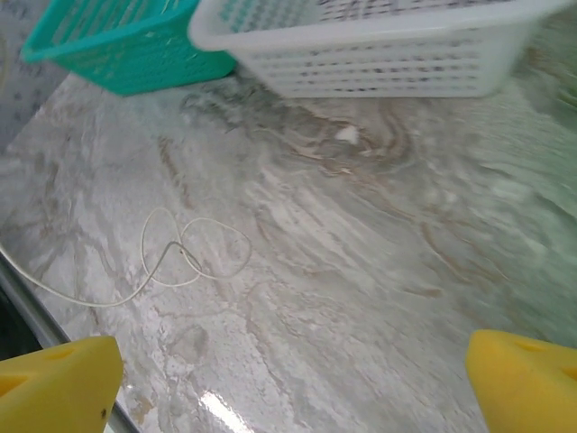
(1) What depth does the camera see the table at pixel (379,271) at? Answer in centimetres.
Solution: about 24.8 centimetres
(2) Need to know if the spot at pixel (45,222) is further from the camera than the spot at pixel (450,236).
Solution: yes
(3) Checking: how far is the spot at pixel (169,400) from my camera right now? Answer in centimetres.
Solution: about 26.7 centimetres
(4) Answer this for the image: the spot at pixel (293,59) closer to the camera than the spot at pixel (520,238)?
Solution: no
